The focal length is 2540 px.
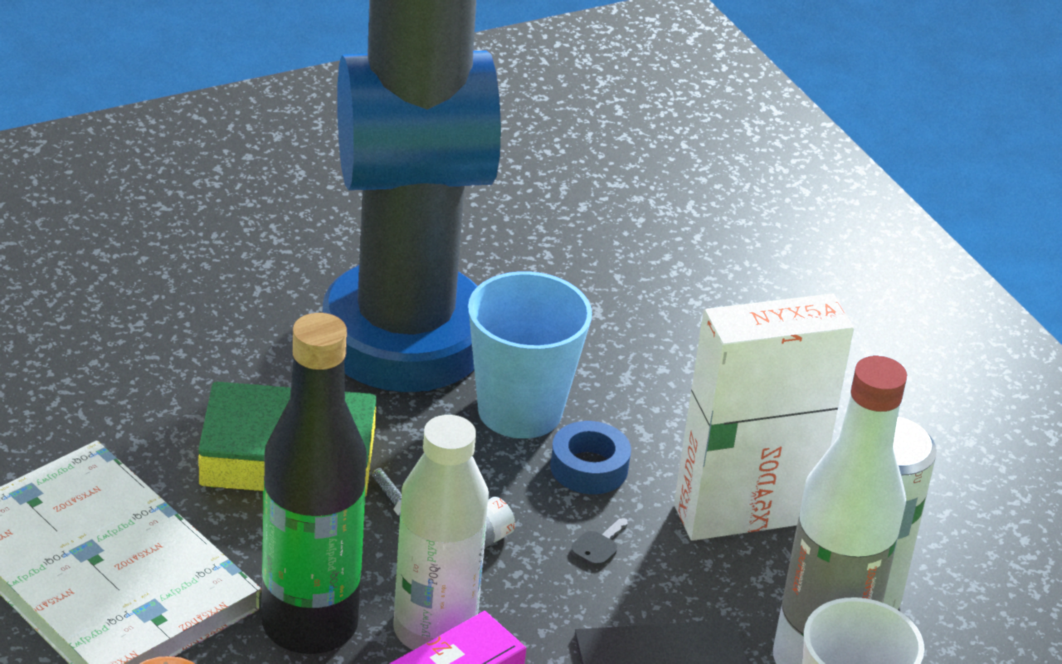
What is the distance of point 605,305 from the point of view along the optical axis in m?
1.850

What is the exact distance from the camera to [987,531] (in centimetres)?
169.1

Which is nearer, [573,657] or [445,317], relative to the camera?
[573,657]

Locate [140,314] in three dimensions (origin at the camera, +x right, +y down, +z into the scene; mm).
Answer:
(-277, -12, 1799)

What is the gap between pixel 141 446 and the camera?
1.691 metres

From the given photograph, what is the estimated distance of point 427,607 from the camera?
60.55 inches

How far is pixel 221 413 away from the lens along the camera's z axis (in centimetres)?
167.4

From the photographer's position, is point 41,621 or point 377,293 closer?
point 41,621

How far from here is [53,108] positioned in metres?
3.475

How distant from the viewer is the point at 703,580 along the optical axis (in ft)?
5.357

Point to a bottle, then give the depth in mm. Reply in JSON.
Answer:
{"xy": [440, 535], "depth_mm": 1500}

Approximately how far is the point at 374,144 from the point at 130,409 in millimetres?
258

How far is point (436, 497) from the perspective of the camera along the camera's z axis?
148.9 cm

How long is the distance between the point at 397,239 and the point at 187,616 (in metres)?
0.305

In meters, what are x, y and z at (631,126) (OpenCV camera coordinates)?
(0.081, -0.165, 2.035)

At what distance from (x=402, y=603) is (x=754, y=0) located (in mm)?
2426

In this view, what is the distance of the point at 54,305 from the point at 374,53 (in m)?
0.331
